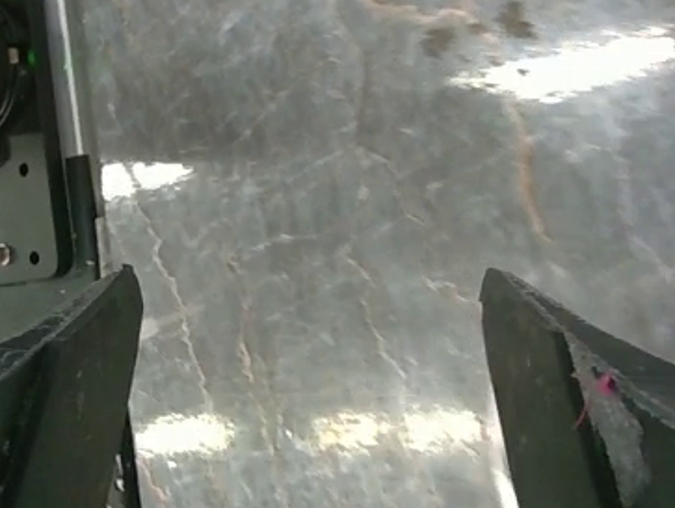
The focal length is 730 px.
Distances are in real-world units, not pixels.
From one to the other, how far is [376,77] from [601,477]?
186mm

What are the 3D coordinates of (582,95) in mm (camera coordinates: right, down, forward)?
(76, -49, 223)

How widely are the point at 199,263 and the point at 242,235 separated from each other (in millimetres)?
24

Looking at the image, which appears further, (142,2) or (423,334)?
(142,2)

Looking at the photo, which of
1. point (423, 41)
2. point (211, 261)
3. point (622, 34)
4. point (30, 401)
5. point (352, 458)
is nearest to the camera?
point (30, 401)

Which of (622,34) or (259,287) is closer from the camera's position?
(622,34)

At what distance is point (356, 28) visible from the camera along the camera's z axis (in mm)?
254

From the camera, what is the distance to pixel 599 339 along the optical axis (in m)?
0.108

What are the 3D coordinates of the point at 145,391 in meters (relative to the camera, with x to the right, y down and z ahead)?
(-0.081, 0.058, 0.312)

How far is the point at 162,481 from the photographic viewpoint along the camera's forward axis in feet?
1.022

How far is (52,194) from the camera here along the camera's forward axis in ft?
1.027

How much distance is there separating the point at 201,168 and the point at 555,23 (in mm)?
144

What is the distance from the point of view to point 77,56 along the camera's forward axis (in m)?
0.314

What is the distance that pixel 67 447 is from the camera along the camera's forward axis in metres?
0.106

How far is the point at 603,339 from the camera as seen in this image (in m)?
0.108

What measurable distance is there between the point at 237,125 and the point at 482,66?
0.098 m

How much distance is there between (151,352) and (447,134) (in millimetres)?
155

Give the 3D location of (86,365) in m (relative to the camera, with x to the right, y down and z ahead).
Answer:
(-0.039, 0.017, 0.113)

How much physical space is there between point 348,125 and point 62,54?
146mm

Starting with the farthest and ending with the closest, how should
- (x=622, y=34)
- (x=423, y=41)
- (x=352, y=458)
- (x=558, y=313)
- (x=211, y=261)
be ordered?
(x=211, y=261) → (x=352, y=458) → (x=423, y=41) → (x=622, y=34) → (x=558, y=313)

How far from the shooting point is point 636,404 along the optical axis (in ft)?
0.274

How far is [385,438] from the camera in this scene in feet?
0.864

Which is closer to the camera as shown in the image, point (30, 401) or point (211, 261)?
point (30, 401)
